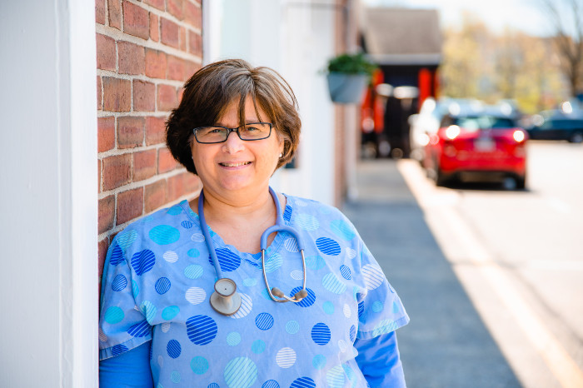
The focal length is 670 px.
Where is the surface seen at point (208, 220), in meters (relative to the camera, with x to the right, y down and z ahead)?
(-0.21, 0.07, 1.71)

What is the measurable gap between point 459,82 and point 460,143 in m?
39.9

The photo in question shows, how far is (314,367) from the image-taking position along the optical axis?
1.58 metres

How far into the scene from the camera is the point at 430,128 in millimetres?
14352

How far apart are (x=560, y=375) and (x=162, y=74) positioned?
3.09 meters

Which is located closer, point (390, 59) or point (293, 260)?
point (293, 260)

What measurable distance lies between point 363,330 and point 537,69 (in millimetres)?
55394

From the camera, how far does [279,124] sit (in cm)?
175

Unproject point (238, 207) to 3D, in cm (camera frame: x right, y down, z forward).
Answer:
(-14, 4, 174)

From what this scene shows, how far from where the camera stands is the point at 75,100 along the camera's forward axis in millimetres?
1340

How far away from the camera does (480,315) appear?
509 centimetres

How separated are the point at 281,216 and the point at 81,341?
608mm

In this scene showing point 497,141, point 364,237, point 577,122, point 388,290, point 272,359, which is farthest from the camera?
point 577,122

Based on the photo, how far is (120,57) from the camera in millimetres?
1729

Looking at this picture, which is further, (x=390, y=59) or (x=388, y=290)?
(x=390, y=59)

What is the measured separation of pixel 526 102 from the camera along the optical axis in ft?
158

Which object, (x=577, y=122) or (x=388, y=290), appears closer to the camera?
(x=388, y=290)

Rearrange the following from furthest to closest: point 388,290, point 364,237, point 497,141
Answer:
point 497,141 > point 364,237 > point 388,290

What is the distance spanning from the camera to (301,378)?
5.15 feet

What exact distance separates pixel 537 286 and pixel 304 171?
2.40m

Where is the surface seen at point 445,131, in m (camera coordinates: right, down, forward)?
(2.94, -1.19, 12.66)

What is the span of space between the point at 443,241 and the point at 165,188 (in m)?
6.10

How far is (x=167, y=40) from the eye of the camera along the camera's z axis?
2.17 meters
